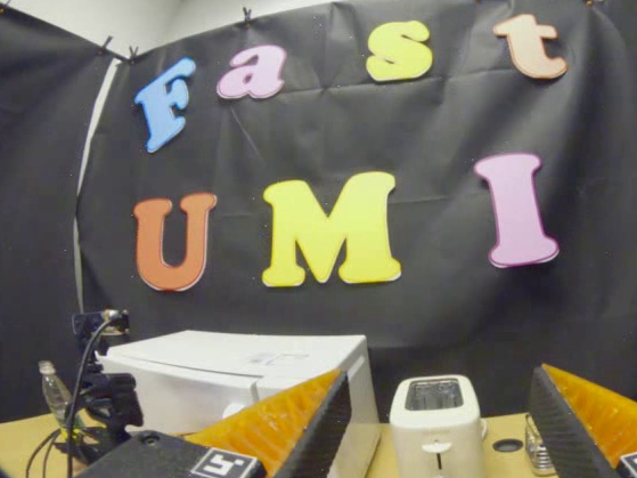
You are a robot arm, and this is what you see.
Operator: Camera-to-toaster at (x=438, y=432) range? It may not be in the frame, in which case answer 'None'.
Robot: ~15.8 in
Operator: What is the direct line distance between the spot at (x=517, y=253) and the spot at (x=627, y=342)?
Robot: ~15.6 in
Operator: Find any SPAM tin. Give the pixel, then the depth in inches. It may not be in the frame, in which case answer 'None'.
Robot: None
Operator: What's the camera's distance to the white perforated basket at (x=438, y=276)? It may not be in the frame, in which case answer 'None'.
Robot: None
